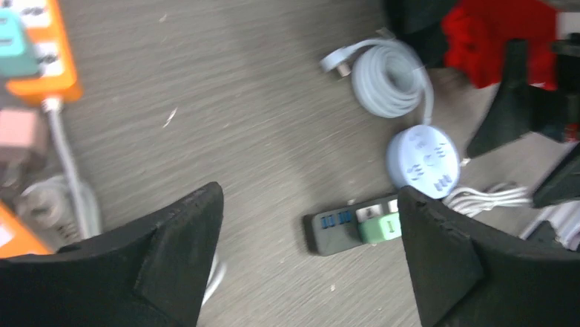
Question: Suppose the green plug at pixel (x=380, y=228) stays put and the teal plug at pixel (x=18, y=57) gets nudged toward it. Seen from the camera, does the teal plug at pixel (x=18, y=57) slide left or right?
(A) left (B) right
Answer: B

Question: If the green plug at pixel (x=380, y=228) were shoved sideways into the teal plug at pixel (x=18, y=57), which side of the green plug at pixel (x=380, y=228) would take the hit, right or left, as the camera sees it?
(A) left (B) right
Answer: A

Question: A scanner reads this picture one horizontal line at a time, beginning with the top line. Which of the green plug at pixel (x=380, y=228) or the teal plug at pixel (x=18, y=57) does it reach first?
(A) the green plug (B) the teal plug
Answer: B

